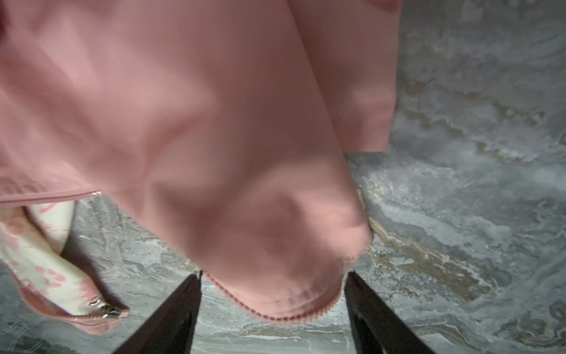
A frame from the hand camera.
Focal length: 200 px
How far away does the metal zipper slider at (104,307) sit from the point where this was shot? -> approximately 24.4 cm
How far away does the spot at (57,56) sit from the point where this was shot? -> approximately 9.6 cm
How far away does the spot at (426,80) sit from the point where this was shot? -> approximately 10.7 cm
How far away does the spot at (408,183) sit from the point where this was shot? -> approximately 13.1 cm
How far away does the spot at (76,89) sit from the point where this was shot? -> approximately 10.2 cm
How far away does the spot at (383,101) sit from the point where this was shot? -> approximately 11.2 cm
